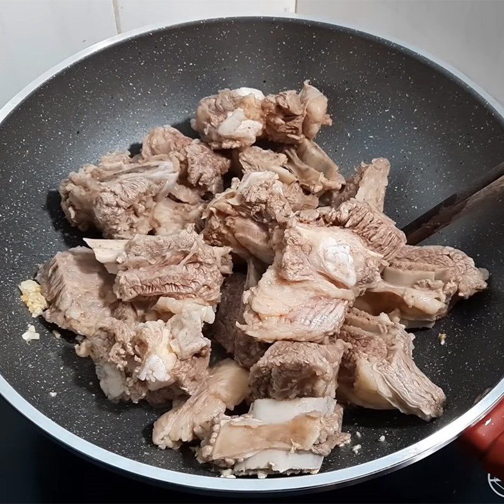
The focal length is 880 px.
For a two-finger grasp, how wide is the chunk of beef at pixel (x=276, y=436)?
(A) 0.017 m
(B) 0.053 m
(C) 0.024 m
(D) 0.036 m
D

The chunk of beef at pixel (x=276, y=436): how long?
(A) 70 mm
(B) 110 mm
A

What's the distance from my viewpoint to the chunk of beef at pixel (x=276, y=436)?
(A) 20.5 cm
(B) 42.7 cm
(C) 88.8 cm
B

